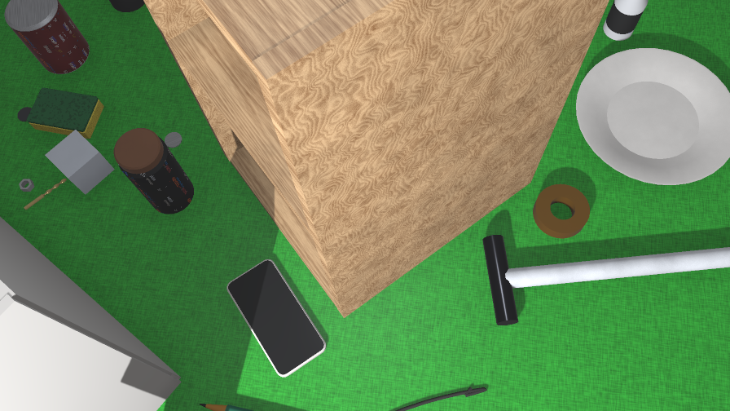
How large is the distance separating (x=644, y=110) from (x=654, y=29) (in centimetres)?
14.5

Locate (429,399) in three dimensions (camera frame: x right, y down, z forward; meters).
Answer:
(0.077, 0.229, 0.782)

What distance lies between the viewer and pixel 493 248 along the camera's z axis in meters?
0.829

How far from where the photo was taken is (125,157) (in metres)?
0.776

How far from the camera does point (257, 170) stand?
0.901 metres

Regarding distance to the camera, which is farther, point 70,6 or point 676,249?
point 70,6

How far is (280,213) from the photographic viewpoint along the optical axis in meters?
0.874

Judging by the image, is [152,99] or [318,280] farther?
[152,99]

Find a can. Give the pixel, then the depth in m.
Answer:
(48, 33), 0.915 m

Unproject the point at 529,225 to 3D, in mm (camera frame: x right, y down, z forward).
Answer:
(215, 26, 866)

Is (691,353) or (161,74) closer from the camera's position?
(691,353)

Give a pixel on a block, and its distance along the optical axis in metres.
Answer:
(80, 161), 0.876 metres

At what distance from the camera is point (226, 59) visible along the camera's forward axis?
2.176ft

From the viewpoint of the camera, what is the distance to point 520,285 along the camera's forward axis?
815mm

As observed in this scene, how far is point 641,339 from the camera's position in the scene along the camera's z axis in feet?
2.628

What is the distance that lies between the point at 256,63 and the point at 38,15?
70.2 centimetres

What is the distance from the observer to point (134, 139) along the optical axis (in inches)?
30.92

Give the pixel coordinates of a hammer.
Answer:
(583, 271)

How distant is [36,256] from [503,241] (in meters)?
0.575

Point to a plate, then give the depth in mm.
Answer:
(656, 116), 916 mm

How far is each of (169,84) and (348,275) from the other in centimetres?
46.7
